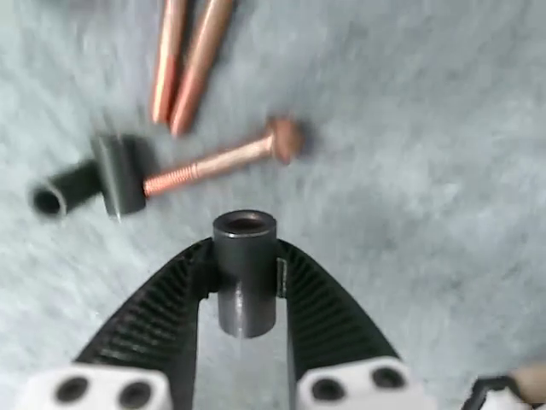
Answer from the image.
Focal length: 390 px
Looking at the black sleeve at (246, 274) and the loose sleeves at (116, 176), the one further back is the loose sleeves.
